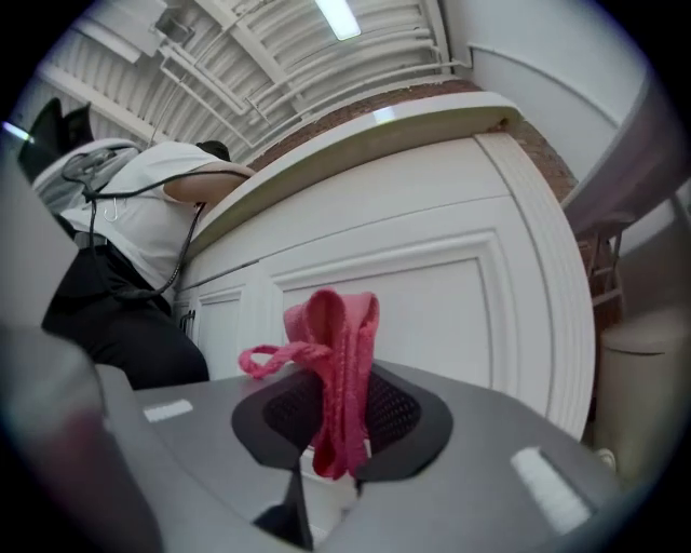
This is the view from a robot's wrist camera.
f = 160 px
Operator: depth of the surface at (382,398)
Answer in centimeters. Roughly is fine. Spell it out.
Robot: Seven centimetres.
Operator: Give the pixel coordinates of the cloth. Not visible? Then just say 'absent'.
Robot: (336,356)
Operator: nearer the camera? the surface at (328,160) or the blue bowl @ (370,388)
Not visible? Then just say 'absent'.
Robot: absent
